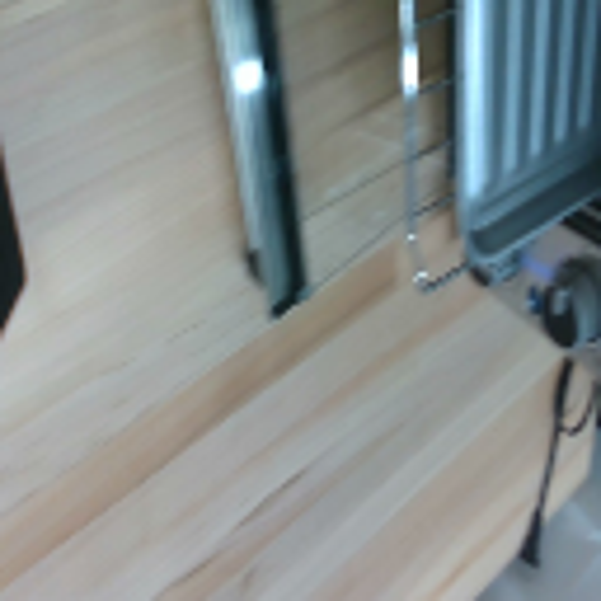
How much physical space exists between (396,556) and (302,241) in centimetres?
32.7

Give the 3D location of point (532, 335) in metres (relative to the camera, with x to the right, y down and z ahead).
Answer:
(0.237, 0.028, 0.599)

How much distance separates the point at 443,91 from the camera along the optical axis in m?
0.425

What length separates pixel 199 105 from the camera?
1.092ft

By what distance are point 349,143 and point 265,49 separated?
0.321 ft

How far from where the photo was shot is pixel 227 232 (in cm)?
36.7

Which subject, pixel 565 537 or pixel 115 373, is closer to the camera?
pixel 115 373

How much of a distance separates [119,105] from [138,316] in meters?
0.096

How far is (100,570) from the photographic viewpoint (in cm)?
39.3

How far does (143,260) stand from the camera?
34.4 cm

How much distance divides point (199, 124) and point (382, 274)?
179 millimetres

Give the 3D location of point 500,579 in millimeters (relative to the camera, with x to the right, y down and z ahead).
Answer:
(252, 267, 743)

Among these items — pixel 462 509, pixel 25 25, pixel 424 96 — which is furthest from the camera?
pixel 462 509

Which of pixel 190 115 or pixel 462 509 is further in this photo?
pixel 462 509

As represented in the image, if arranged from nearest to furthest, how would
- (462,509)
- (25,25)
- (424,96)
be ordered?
(25,25)
(424,96)
(462,509)

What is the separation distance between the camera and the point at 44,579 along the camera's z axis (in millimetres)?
373

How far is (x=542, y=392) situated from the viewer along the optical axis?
2.120 ft

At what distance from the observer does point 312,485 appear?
485mm

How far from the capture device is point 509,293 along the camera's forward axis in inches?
17.28

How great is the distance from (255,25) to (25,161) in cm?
12.8

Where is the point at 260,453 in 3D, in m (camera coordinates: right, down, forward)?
(-0.031, 0.088, 0.442)

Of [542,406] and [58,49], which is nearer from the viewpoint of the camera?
[58,49]

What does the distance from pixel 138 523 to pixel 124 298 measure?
0.127 meters
